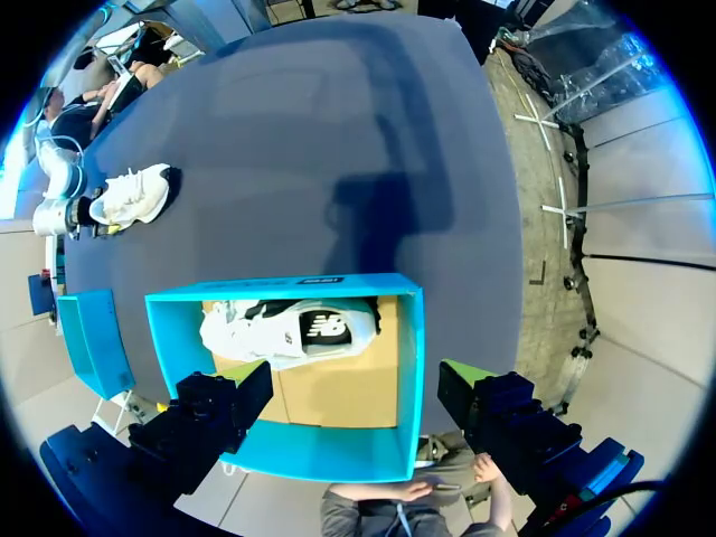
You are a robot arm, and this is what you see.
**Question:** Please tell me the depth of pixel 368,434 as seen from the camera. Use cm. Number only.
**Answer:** 36.6

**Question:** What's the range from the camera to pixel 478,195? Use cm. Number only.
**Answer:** 34.4

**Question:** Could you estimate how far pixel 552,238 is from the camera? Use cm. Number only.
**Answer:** 105.8

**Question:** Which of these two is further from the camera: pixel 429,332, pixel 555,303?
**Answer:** pixel 555,303

